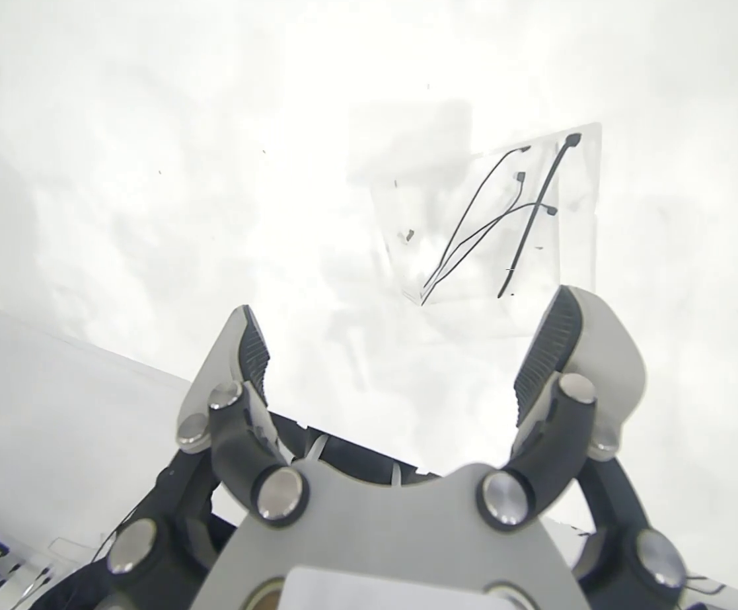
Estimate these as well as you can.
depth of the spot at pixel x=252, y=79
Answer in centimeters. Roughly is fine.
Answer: 16 cm
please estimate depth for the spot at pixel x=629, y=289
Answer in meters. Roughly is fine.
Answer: 0.15 m
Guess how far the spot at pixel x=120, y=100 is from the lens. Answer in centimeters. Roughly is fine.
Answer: 18 cm
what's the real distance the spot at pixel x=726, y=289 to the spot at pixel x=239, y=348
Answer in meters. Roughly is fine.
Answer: 0.24 m
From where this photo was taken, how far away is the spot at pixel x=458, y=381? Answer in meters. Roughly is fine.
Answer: 0.22 m
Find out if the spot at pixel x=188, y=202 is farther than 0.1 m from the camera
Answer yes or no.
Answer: yes
